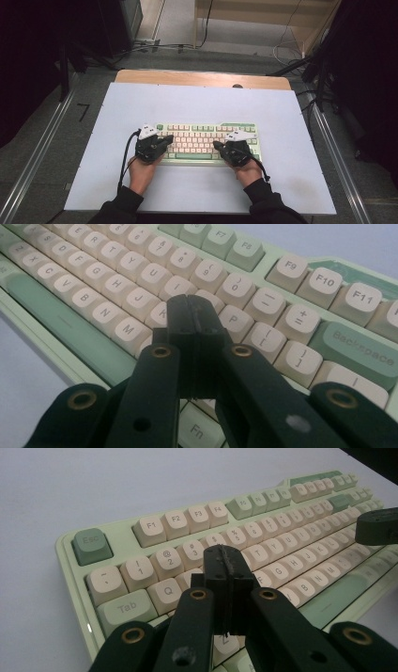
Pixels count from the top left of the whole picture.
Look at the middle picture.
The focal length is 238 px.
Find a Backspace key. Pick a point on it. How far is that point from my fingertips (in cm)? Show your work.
Where the fingertips would meet: pixel (188, 330), depth ~ 11.2 cm
Backspace key: pixel (361, 350), depth ~ 10.9 cm
Ahead = object depth - fingertip depth = 10.9 - 11.2 = -0.3 cm
Right of the fingertips ~ 8.0 cm
Down from the fingertips ~ 0.9 cm
Straight-line distance = sqrt(ahead**2 + right**2 + down**2) = sqrt((-0.3)**2 + 8.0**2 + 0.9**2) = 8.1 cm
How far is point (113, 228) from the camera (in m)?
0.170
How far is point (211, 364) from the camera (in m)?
0.077
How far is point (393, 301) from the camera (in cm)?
11.4
